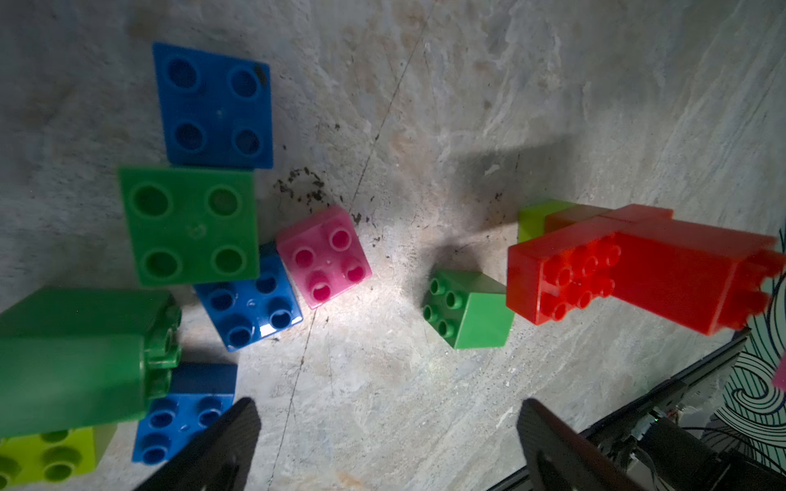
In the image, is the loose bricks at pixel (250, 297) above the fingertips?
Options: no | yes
yes
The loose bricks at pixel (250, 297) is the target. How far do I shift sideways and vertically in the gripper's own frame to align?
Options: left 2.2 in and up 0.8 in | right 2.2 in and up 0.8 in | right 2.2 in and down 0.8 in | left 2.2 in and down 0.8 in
left 2.2 in and up 0.8 in
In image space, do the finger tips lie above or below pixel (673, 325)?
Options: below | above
below
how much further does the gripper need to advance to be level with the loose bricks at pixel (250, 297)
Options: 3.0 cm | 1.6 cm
3.0 cm
